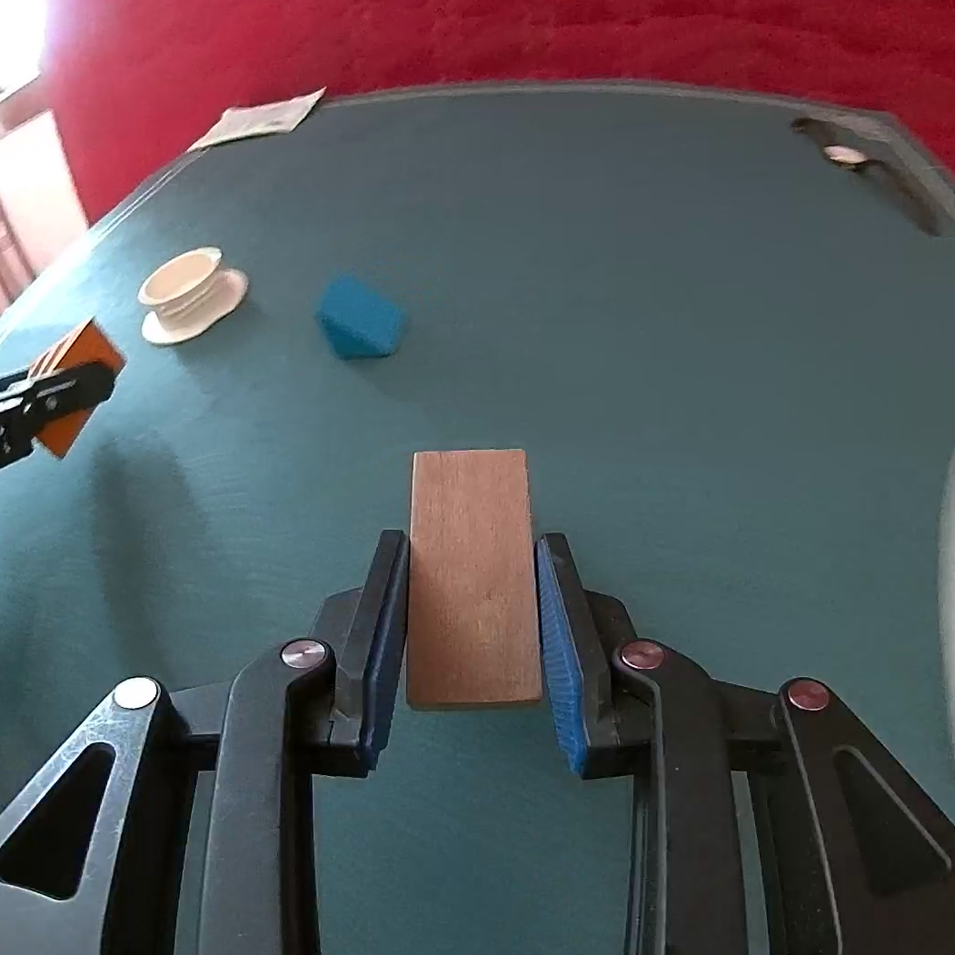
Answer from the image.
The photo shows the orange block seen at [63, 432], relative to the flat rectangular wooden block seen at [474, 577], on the left.
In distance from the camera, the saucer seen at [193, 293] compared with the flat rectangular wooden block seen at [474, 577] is farther.
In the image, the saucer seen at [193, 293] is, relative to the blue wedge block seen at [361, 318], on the left.
